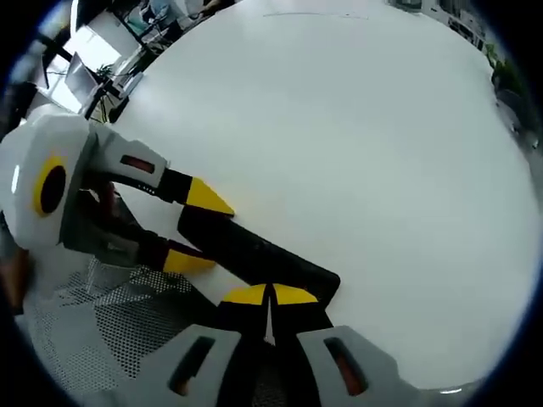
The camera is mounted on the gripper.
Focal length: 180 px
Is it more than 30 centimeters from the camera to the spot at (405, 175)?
nope
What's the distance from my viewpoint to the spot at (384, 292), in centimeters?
11.0 centimeters
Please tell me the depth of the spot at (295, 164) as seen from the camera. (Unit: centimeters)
15.7 centimeters
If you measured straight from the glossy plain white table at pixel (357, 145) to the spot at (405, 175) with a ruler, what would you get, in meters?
0.053 meters
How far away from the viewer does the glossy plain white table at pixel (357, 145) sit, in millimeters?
145 millimeters
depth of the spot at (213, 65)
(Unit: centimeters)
25.1 centimeters
